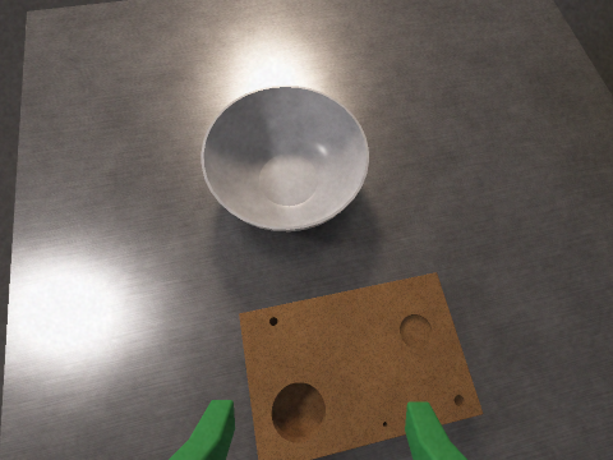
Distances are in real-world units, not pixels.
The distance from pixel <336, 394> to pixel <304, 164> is 28.2 centimetres.
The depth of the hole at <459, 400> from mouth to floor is 0.5 centimetres.
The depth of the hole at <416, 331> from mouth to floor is 0.4 centimetres.
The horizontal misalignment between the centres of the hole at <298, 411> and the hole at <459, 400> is 15.5 centimetres.
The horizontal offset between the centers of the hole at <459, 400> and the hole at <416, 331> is 7.4 centimetres.
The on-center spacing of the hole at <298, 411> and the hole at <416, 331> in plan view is 13.9 centimetres.
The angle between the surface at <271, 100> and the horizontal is 72 degrees.
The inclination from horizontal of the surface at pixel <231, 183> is 50 degrees.
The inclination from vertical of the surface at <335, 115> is 19 degrees.
